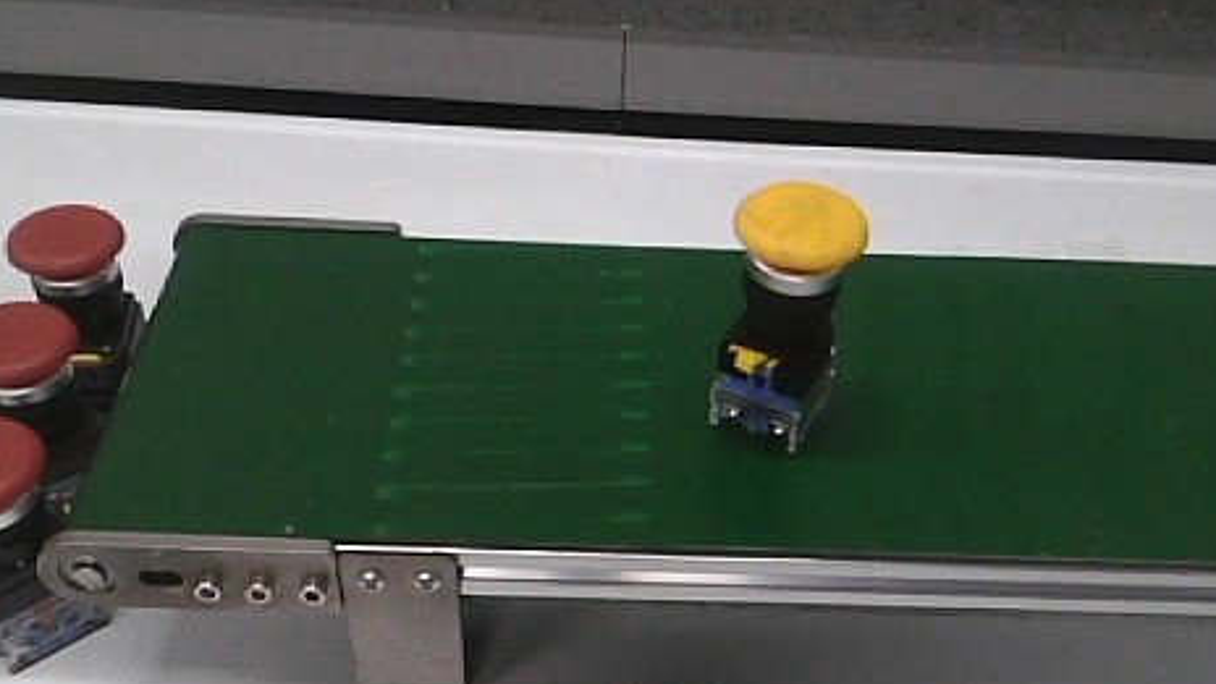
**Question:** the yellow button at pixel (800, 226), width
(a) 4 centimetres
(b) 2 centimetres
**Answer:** (a) 4 centimetres

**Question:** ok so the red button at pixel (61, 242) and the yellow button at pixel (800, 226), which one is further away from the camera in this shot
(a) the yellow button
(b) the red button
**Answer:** (b) the red button

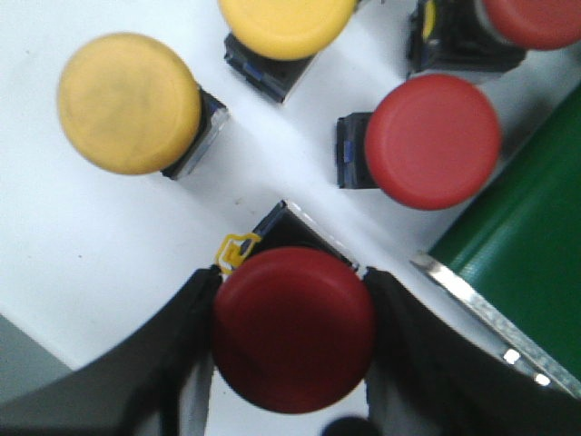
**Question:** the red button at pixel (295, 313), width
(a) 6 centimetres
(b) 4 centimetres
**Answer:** (b) 4 centimetres

